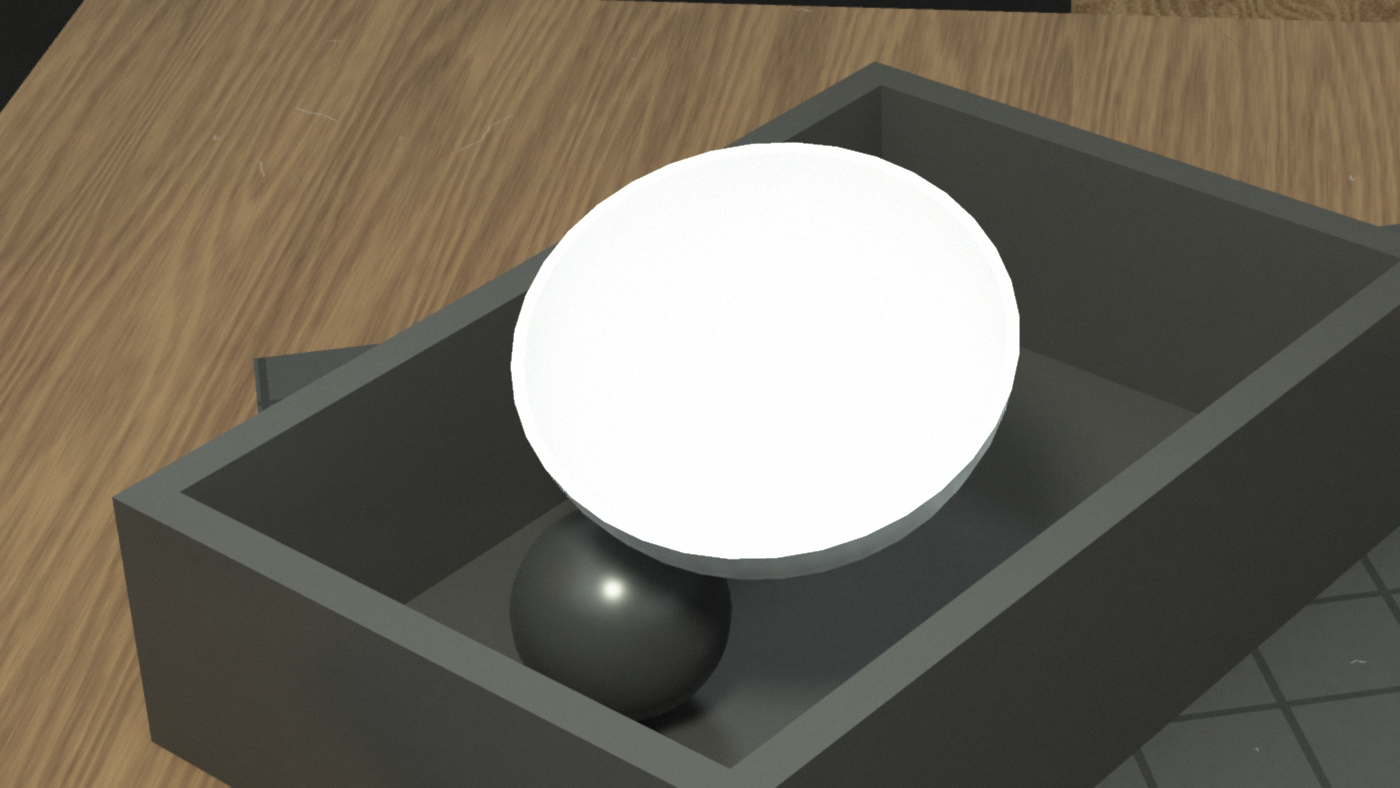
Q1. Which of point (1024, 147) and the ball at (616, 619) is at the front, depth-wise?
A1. the ball at (616, 619)

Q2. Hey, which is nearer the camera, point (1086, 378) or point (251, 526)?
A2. point (251, 526)

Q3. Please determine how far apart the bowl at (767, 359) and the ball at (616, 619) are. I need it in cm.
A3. 8.6 centimeters

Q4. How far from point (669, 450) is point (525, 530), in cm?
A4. 9.3 centimeters

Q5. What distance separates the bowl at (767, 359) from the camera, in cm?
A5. 83.6 centimeters

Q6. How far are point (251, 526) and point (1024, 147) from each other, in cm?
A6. 26.2 centimeters

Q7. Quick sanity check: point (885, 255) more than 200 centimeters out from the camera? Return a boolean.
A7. false

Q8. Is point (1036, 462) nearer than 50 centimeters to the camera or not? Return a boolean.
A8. false

